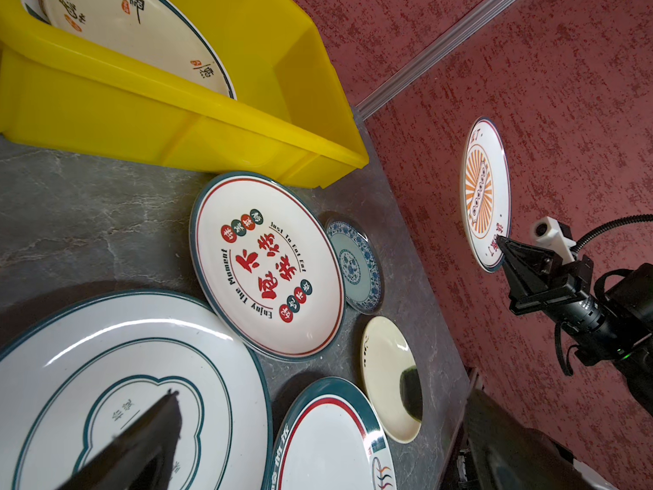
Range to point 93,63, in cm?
14.7cm.

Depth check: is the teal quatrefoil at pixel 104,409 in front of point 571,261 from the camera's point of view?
Yes.

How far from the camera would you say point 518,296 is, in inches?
Close to 16.1in.

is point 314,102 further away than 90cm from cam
No.

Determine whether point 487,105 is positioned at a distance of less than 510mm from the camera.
No.

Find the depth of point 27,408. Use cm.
14.7cm.

